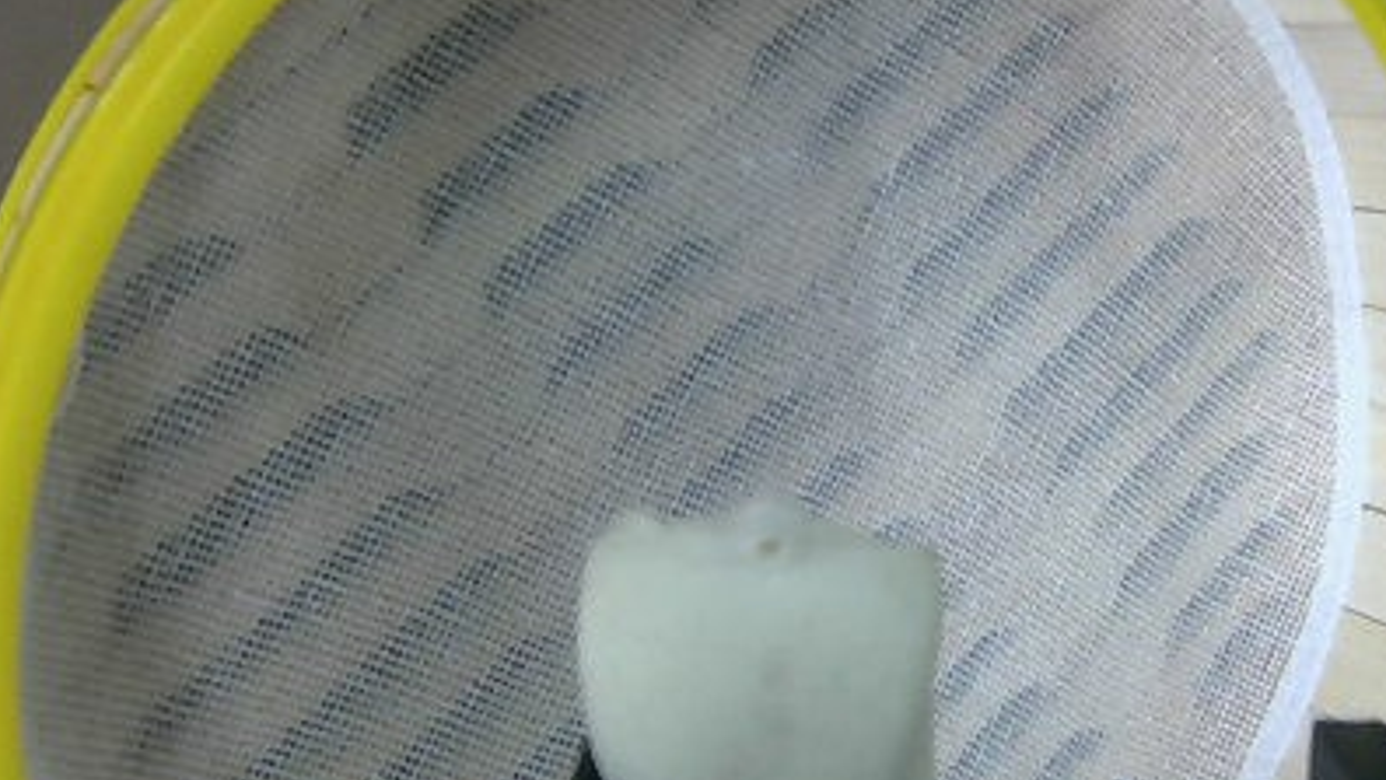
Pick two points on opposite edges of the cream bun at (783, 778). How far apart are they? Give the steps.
Real size ≈ 2.9 cm
Edges: (603, 778), (936, 778)
Apparent size = 936 − 603 = 333 px
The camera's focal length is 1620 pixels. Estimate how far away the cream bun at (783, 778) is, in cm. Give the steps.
Distance = focal length × real size / apparent size = 1620 × 2.9 / 333 = 14.1 cm
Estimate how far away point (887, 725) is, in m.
0.139
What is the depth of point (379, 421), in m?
0.228
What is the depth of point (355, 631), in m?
0.229
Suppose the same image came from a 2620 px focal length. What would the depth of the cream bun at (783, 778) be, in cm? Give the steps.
Distance = focal length × real size / apparent size = 2620 × 2.9 / 333 = 22.8 cm
